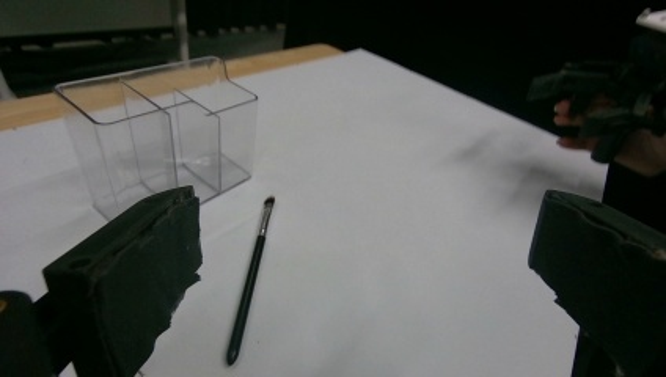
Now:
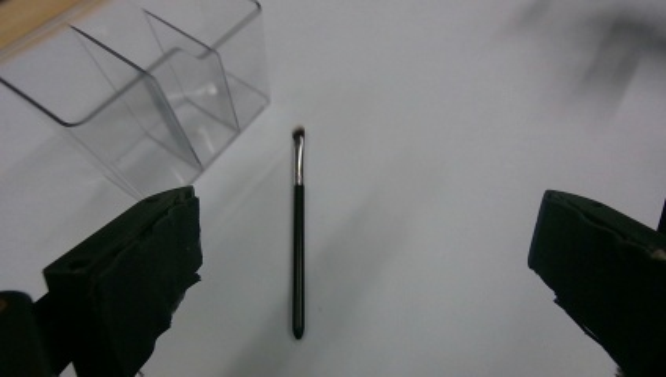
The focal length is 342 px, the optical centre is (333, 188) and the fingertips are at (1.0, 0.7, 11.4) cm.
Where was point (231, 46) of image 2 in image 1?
[230, 117]
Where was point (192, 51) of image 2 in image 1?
[201, 108]
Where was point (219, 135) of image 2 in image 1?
[202, 193]
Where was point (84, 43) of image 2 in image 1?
[123, 90]
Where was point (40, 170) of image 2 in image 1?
[37, 193]
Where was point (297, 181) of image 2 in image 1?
[260, 234]
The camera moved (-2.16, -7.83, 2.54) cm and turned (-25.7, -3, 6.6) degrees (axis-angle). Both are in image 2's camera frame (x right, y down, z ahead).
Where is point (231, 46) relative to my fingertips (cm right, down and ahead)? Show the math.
In image 1: (230, 117)
Lens distortion: small
Without the rotation = (230, 117) rotated by (25.7, 3, -6.6) degrees = (210, -55)
Shift in y = -55 - 46 = -101 px
Pixels from centre = -55 - 188 = -243 px
Depth = (focal length × move down - pixels from centre × move ahead) / shift = (342 × (-7.83) - (-243) × 2.54) / (-101) = (-2677.86 - (-617.22)) / (-101) = -2060.64 / (-101) = 20.4 cm
Right of the camera = (x - centre x) × depth / focal length = (231 - 333) × 20.4 / 342 = -6.1 cm
Down from the camera = (y - centre y) × depth / focal length = (46 - 188) × 20.4 / 342 = -8.5 cm
From the fingertips = (right, down, depth) - fingertips = (-6.1, -8.5, 20.4) - (1.0, 0.7, 11.4) = (-7.1, -9.2, 9.0) cm
Between the fingers? no
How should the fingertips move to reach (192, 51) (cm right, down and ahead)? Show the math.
In image 1: (201, 108)
Lens distortion: small
Without the rotation = (201, 108) rotated by (25.7, 3, -6.6) degrees = (173, -62)
Shift in y = -62 - 51 = -113 px
Pixels from centre = -62 - 188 = -250 px
Depth = (focal length × move down - pixels from centre × move ahead) / shift = (342 × (-7.83) - (-250) × 2.54) / (-113) = (-2677.86 - (-635)) / (-113) = -2042.86 / (-113) = 18.1 cm
Right of the camera ≈ -7.5 cm
Down from the camera ≈ -7.4 cm
From the fingertips = (right, down, depth) - fingertips = (-7.5, -7.4, 18.1) - (1.0, 0.7, 11.4) = (-8.5, -8.1, 6.7) cm
Between the fingers? no
